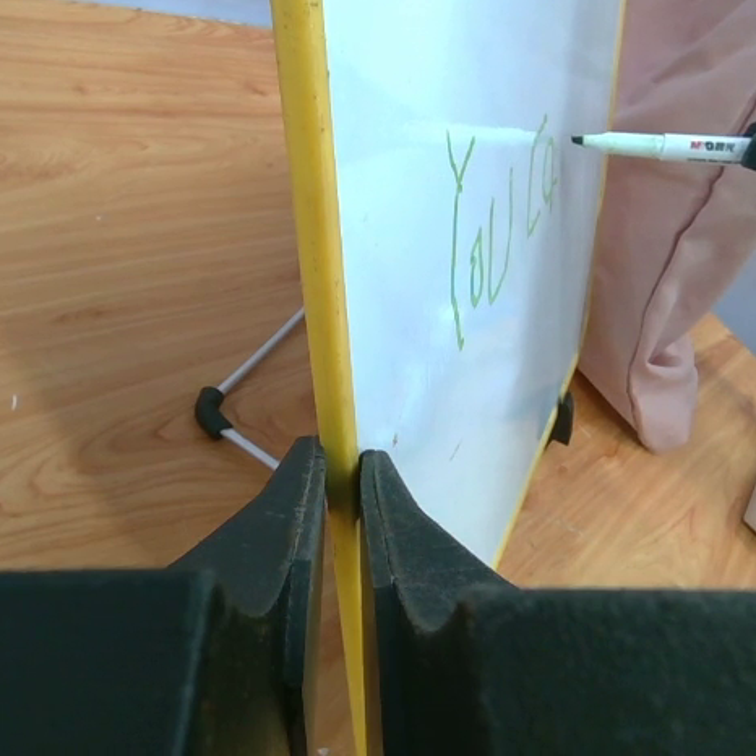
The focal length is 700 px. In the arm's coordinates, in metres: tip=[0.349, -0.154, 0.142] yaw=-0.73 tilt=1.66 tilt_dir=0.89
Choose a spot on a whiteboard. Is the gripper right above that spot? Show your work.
Whiteboard: at (469, 57)
Going straight down, the gripper lands at: (343, 460)
Gap right in the picture ≈ -0.002 m
Gap up in the picture ≈ 0.068 m
Picture right, in the arm's axes = (cos(yaw), sin(yaw)) = (cos(-0.73), sin(-0.73)) = (0.745, -0.667)
Picture up, in the arm's axes = (-sin(yaw), cos(yaw)) = (0.667, 0.745)
Move = gap right × picture right + gap up × picture up = -0.002 × (0.745, -0.667) + 0.068 × (0.667, 0.745) = (0.044, 0.052) m
Target = tip + move = (0.349, -0.154) + (0.044, 0.052) = (0.393, -0.102) m
Distance to move = √(0.044² + 0.052²) = 0.068 m
Lined up (within 0.02 m)? 0.068 ≥ 0.02, so no
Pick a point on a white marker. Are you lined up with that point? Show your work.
White marker: at (704, 148)
Going straight down, the gripper lands at: (343, 460)
Gap right in the picture ≈ 0.118 m
Gap up in the picture ≈ 0.151 m
Picture right, in the arm's axes = (cos(yaw), sin(yaw)) = (cos(-0.73), sin(-0.73)) = (0.745, -0.667)
Picture up, in the arm's axes = (-sin(yaw), cos(yaw)) = (0.667, 0.745)
Move = gap right × picture right + gap up × picture up = 0.118 × (0.745, -0.667) + 0.151 × (0.667, 0.745) = (0.189, 0.034) m
Target = tip + move = (0.349, -0.154) + (0.189, 0.034) = (0.538, -0.120) m
Distance to move = √(0.189² + 0.034²) = 0.192 m
Lined up (within 0.02 m)? 0.192 ≥ 0.02, so no
